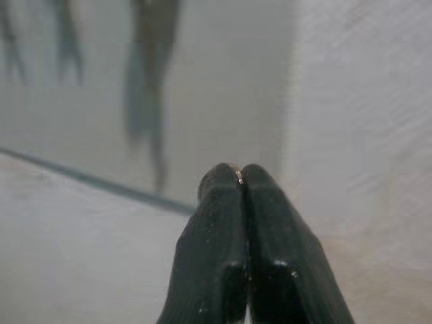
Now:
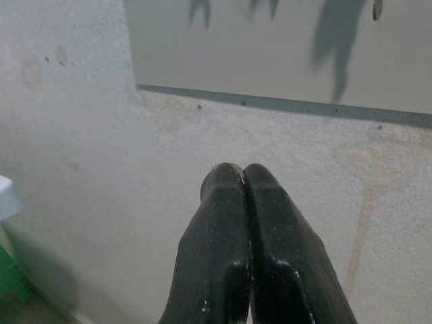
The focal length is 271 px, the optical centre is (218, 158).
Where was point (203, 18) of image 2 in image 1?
[21, 75]
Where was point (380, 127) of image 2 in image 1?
hidden
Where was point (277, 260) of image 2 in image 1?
on the gripper
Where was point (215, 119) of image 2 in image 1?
[58, 192]
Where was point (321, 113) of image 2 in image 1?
[151, 204]
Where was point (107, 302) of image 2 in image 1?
out of view
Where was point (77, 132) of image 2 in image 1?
out of view
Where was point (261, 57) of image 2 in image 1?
[81, 128]
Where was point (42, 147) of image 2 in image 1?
out of view
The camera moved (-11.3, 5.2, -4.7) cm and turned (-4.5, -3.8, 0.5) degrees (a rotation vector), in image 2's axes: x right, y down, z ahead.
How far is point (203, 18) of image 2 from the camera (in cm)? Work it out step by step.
In image 1: (21, 75)
Lens distortion: small
With the camera's turn undone = (21, 75) rotated by (4.5, 3.8, -0.5) degrees = (42, 57)
Disparity in x = 42 − 203 = -161 px
Pixels from centre = 42 − 218 = -176 px
Depth = (focal length × move right − pixels from centre × move ahead) ÷ disparity = (271 × (-11.3) − (-176) × (-4.7)) ÷ (-161) = (-3062.3 − 827.2) ÷ (-161) = -3889.5 ÷ (-161) = 24.2 cm
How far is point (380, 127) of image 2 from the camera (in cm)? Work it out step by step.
In image 1: hidden, so can't triangulate
Estimated depth ≈ 19.9 cm
